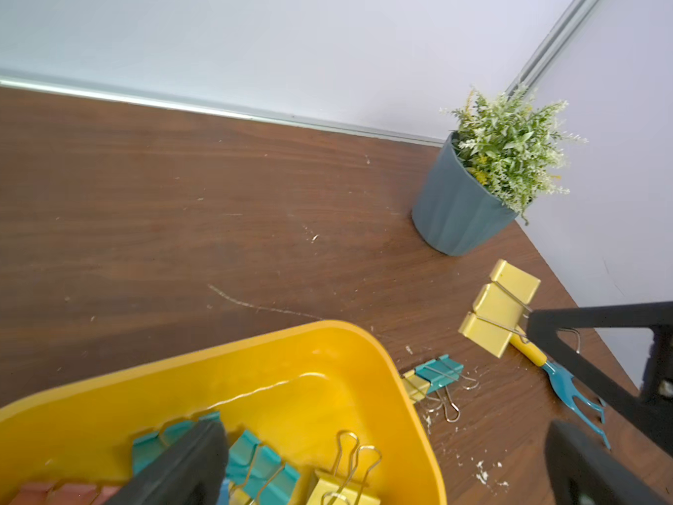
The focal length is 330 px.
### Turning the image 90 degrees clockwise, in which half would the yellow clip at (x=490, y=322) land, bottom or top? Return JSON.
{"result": "bottom"}

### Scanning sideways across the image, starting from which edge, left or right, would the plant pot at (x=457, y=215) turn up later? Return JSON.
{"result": "left"}

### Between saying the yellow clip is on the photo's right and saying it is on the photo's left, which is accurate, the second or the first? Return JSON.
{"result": "the first"}

